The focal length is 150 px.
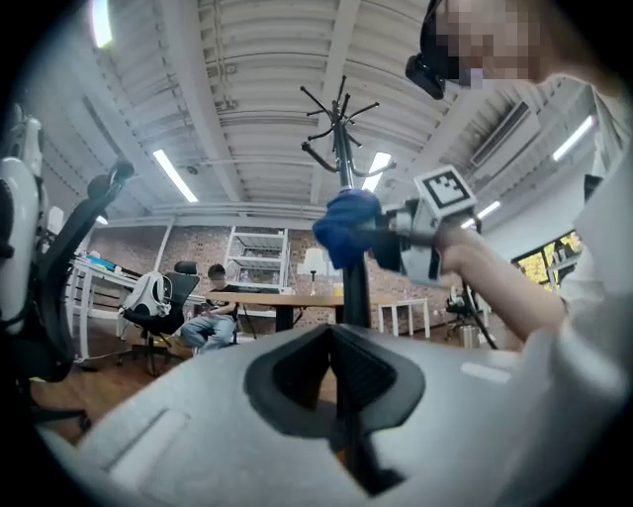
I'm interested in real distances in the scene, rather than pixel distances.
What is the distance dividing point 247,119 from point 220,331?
2.336m

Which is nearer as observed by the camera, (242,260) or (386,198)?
(242,260)

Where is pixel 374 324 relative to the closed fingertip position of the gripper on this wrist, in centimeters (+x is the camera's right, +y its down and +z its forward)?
(89.7, 116.1, 214.9)

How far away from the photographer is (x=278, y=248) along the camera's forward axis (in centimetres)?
258.0

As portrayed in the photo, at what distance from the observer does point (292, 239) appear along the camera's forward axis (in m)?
2.743

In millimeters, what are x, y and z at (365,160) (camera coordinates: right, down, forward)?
(679, -1352, 1976)

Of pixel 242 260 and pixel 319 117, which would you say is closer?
pixel 319 117

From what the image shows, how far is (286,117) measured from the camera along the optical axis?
140.8 centimetres

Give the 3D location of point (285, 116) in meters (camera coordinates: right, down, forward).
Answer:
(-0.413, -1.615, 1.397)

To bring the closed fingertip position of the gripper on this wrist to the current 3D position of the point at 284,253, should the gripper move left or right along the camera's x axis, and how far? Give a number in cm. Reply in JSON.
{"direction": "left", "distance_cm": 52.0}

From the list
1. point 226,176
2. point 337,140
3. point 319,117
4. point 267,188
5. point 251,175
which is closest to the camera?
point 337,140

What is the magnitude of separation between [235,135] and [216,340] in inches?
94.10

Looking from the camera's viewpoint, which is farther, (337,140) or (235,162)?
(235,162)

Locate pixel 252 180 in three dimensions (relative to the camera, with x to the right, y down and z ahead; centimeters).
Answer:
(-117.8, -124.2, 234.5)

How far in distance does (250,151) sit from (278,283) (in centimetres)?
195.9

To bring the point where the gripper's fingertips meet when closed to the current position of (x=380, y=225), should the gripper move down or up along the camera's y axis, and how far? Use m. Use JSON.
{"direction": "up", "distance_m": 0.091}

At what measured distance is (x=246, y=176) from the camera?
2.253 m

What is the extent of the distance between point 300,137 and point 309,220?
151.8 cm

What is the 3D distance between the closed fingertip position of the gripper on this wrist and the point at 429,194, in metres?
0.183

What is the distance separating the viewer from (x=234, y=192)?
2185mm

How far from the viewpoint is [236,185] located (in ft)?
7.250

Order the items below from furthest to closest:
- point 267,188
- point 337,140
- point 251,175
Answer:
point 267,188 > point 251,175 > point 337,140

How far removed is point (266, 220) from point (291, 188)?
0.789 metres

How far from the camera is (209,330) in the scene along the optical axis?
1.053 metres

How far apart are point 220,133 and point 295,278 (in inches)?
95.31

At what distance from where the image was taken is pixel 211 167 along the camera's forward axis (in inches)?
77.96

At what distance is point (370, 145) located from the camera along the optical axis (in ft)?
5.652
